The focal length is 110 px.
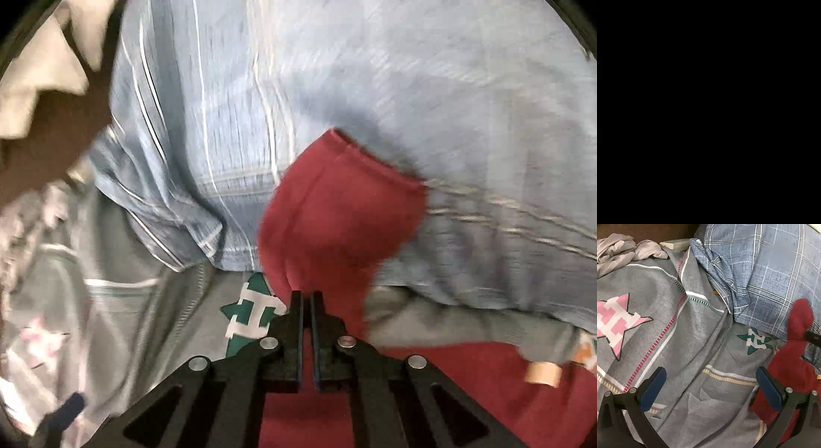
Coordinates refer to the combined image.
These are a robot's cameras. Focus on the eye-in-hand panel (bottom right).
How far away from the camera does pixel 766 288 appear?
222mm

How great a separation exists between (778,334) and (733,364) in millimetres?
172

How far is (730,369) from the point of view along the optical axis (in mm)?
189

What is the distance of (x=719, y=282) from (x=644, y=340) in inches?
7.96

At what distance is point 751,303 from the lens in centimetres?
26.2

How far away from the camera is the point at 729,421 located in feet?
0.410

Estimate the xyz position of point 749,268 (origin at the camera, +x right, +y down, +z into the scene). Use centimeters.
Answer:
(9.1, -15.5, 19.5)

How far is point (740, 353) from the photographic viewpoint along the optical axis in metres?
0.219

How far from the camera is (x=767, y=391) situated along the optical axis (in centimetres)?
7.7

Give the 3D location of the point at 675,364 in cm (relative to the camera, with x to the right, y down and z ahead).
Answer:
(-4.7, 4.0, 14.0)

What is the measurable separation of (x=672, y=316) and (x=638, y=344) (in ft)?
0.205

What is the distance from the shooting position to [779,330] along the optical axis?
25.3cm

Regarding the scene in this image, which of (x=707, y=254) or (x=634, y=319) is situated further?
(x=707, y=254)

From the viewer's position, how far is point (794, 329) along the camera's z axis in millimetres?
170

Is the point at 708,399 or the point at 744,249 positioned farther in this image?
the point at 744,249

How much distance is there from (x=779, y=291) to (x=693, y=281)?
20.9cm

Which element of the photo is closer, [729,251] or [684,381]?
[684,381]
